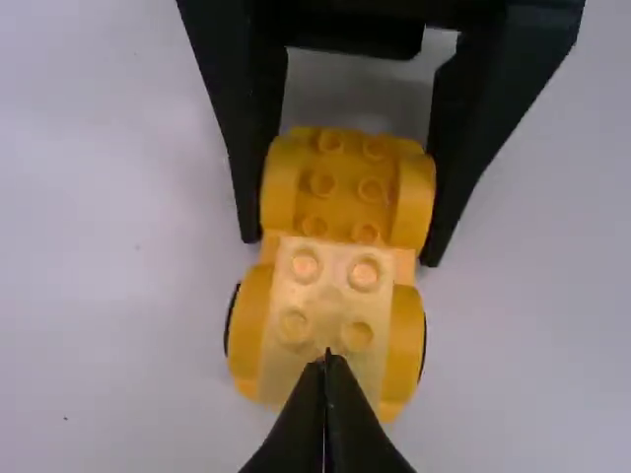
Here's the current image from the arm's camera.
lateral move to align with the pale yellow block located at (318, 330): left 0.2 cm
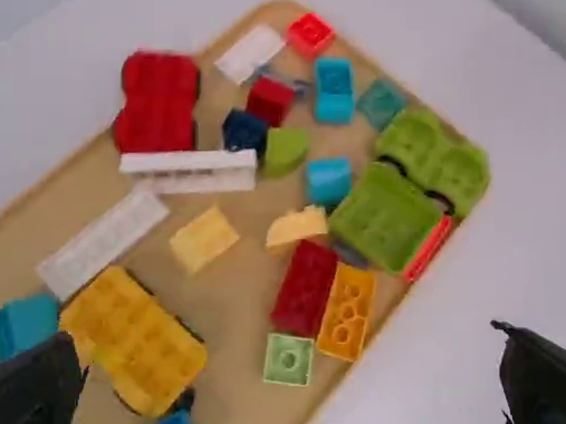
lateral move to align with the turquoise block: left 17.4 cm
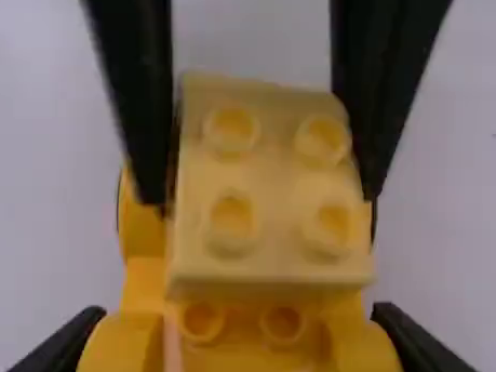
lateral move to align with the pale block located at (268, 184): right 0.4 cm
